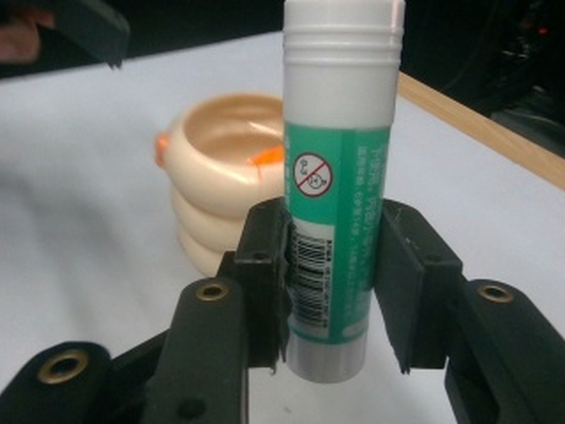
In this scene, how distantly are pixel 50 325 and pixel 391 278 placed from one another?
0.23 metres

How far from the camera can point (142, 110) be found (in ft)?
1.36

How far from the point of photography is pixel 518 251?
30.2 cm

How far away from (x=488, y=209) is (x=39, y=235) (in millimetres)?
366

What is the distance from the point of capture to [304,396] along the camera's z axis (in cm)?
21.4

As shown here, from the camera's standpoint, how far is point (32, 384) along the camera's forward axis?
53mm

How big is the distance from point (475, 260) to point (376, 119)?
0.841 feet

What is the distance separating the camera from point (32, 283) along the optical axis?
0.840ft

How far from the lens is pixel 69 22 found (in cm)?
19.5

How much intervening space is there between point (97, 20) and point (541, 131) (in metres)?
1.94

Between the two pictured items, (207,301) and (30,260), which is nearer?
(207,301)

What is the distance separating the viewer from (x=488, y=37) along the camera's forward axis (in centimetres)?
132.8

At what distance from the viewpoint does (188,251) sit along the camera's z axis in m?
0.25

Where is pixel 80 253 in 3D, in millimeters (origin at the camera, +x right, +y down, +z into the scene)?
(-143, 29, 275)

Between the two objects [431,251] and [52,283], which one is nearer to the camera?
[431,251]

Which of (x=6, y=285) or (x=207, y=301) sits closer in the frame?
(x=207, y=301)

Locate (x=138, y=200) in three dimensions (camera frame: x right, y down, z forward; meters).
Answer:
(-0.117, -0.009, 0.317)

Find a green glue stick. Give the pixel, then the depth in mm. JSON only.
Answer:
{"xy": [338, 159], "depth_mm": 82}
